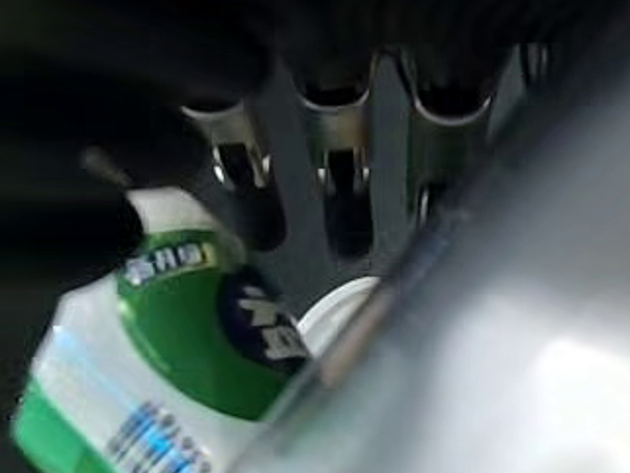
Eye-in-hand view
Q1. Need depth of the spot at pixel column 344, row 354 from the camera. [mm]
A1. 83mm

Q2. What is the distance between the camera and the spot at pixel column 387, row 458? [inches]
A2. 2.7in

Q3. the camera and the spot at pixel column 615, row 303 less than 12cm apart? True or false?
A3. true

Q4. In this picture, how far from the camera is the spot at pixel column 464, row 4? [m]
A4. 0.086m

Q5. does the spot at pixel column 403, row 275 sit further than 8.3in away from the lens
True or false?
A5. false

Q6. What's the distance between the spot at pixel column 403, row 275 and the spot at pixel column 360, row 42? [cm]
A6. 3.5cm

